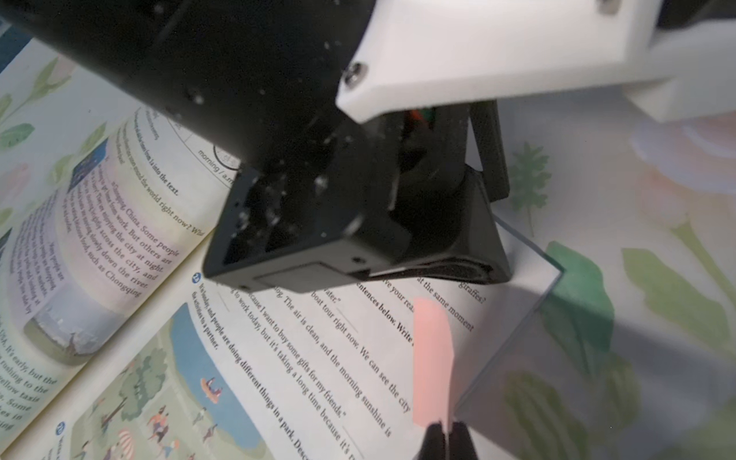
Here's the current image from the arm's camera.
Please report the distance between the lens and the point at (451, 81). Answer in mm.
Measured from the camera, the point at (451, 81) is 71 mm away.

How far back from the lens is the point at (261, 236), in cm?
The depth of the point at (261, 236) is 9.7 cm.

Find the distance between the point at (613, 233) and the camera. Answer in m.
Along the camera's viewing axis, the point at (613, 233) is 0.153 m out.

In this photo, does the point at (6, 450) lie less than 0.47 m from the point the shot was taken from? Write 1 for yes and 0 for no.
1

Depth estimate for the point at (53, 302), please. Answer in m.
The camera sees the point at (53, 302) at a depth of 0.228 m.

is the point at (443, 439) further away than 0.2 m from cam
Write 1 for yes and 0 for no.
0

